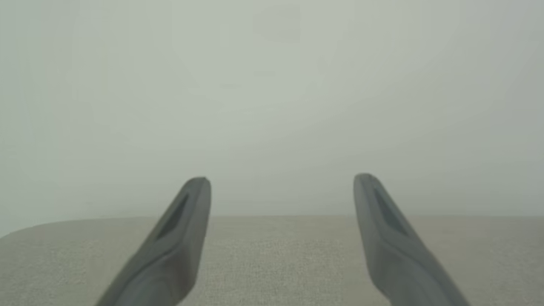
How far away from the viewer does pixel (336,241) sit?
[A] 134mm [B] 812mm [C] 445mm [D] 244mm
C
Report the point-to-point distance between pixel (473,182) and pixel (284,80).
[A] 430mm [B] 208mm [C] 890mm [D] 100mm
A
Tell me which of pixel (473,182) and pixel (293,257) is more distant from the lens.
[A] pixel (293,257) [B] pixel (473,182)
B
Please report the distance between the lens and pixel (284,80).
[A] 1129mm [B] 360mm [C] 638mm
C
